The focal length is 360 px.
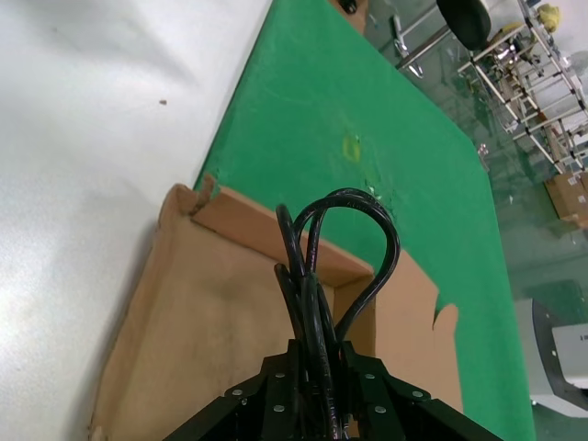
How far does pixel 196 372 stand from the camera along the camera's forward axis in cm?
26.1

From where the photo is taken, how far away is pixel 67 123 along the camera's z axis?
0.276 m

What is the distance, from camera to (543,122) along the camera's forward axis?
424.3cm

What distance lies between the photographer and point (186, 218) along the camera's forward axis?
294 millimetres

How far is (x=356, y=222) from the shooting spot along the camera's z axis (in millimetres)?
448

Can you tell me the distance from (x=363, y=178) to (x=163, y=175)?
27.6 centimetres

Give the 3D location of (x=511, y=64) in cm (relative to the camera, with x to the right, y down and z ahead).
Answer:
(243.5, -178.7, 402.5)

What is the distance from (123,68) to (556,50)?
4756 millimetres

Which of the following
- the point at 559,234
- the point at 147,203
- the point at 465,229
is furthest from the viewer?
the point at 559,234

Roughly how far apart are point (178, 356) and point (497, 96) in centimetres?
488.9

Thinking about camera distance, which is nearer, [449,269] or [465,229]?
[449,269]

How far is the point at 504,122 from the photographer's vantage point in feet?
14.074

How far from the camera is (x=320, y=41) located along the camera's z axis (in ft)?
1.819

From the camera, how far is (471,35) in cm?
186.1

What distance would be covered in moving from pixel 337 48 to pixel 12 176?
1.641ft

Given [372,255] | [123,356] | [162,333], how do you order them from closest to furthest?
1. [123,356]
2. [162,333]
3. [372,255]

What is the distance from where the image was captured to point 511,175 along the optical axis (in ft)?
12.184

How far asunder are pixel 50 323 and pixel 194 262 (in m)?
0.103

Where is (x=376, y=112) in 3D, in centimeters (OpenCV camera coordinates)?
(13.1, -18.0, 58.7)

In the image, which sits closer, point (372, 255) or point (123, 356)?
point (123, 356)

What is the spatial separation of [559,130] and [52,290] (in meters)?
5.890

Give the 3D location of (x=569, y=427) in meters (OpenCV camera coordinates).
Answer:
(1.756, 1.319, 2.292)
